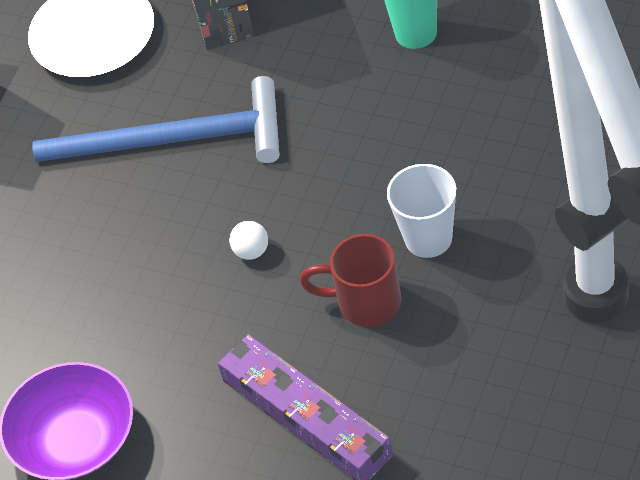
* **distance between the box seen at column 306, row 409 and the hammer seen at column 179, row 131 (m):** 0.43
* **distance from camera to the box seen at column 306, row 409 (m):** 2.09
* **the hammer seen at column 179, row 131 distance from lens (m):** 2.35
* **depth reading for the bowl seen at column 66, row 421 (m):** 2.16
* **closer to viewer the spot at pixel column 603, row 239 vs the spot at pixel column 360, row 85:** spot at pixel column 603, row 239
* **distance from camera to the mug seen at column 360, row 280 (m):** 2.22
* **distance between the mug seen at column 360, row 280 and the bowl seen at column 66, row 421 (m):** 0.35
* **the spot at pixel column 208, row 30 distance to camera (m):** 2.43
